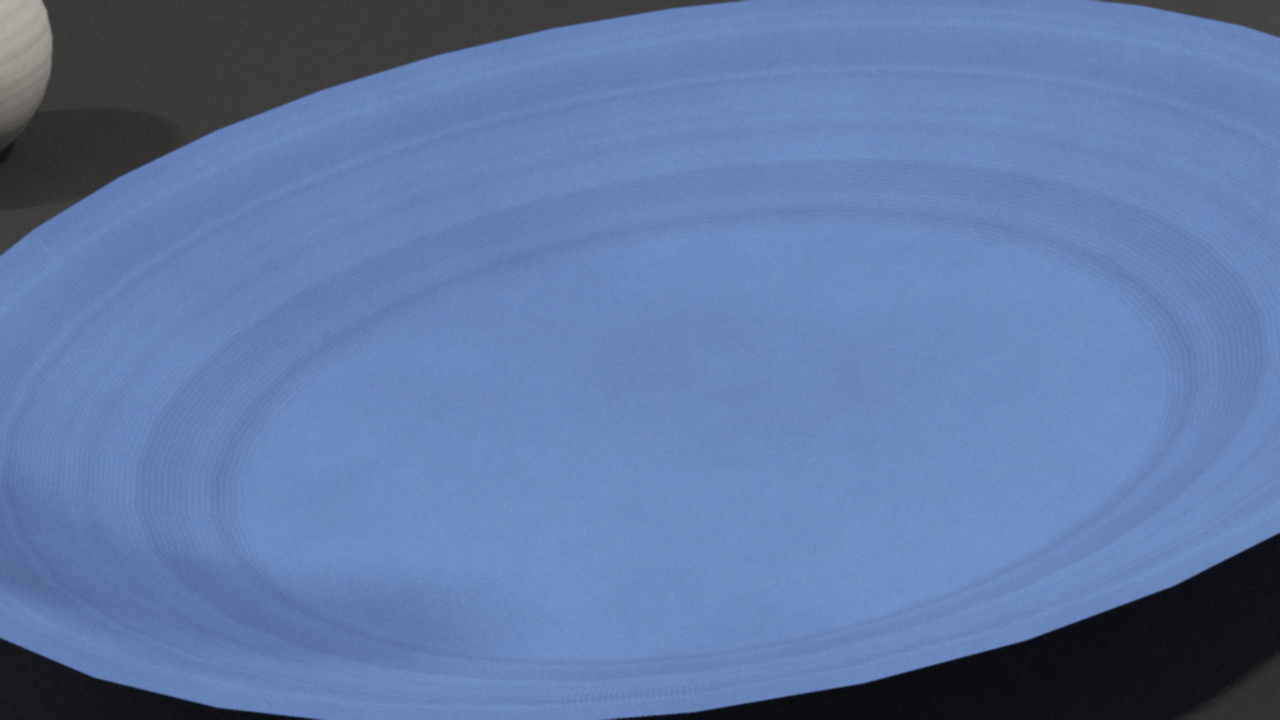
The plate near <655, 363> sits twenty-five inches from the camera.
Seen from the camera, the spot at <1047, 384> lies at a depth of twenty-four inches.
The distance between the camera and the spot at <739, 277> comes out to twenty-five inches.
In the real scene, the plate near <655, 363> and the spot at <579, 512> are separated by two inches, point to point.
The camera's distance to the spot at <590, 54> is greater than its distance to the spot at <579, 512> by four inches.
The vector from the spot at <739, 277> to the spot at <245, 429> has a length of three inches.
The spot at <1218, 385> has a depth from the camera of twenty-three inches.
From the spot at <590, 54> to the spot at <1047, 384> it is five inches.
